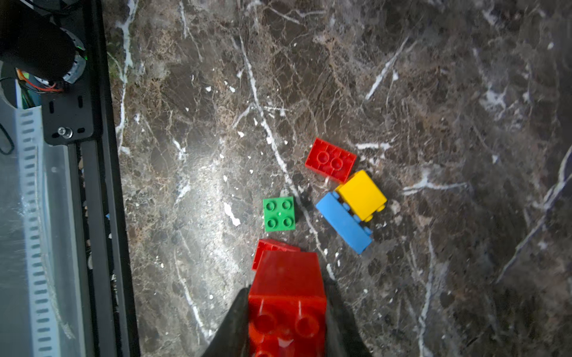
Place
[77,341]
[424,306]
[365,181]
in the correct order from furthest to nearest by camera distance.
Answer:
[77,341] → [424,306] → [365,181]

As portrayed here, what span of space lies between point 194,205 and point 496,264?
35.4 centimetres

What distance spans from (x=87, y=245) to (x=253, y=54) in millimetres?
314

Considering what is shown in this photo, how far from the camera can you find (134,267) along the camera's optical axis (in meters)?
0.252

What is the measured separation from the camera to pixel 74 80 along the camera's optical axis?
0.255 m

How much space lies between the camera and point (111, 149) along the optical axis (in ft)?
0.856

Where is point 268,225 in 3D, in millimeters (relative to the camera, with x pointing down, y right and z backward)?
(40, -14, -204)

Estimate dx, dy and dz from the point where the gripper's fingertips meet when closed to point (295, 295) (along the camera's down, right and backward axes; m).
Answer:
(-0.007, 0.005, 0.013)

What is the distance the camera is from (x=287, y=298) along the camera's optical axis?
0.081m

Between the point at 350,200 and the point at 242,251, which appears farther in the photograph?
the point at 242,251

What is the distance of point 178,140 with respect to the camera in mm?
254

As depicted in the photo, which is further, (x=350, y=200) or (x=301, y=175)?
(x=301, y=175)

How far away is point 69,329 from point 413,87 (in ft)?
1.656

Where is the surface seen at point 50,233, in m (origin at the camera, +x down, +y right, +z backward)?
(0.060, -0.301, -0.259)

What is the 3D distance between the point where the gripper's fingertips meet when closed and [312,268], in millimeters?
19

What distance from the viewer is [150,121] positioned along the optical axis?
0.846 feet

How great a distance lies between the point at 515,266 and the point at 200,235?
0.363m

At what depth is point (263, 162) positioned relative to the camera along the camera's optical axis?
0.246m

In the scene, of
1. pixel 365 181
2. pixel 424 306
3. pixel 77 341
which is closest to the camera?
pixel 365 181

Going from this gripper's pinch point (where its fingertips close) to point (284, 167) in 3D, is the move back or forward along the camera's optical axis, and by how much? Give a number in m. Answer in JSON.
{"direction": "forward", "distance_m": 0.149}

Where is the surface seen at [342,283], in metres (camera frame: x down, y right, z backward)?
(0.109, 0.069, -0.234)

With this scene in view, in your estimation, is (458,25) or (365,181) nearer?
(365,181)

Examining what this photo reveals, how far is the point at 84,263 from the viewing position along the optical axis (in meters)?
0.257

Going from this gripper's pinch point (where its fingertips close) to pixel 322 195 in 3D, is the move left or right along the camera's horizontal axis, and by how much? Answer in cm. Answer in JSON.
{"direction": "right", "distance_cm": 4.6}

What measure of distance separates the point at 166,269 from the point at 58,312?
0.491 ft

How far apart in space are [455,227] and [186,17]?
408 mm

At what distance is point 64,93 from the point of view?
0.255m
